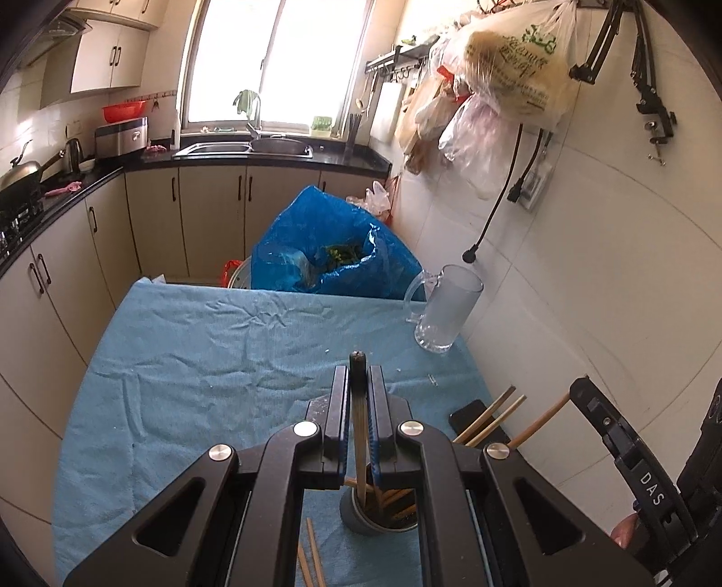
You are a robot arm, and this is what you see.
How far back from the lens is the surface at 422,157?
A. 0.619 m B. 0.428 m C. 0.895 m D. 1.294 m
C.
In this picture, how far from the camera is the surface at 580,253?
A. 0.104 m B. 0.374 m C. 0.244 m D. 0.159 m
B.
How far does the surface at 544,319 lie from the point of view of this shot?
A. 0.457 m B. 0.873 m
A.
Which is more close to camera, the surface at 320,498 or the surface at 547,408?
A. the surface at 320,498 B. the surface at 547,408
A.
Let me check the distance from the surface at 422,157 to the surface at 320,498.
A. 1.606 m B. 1.024 m
B.
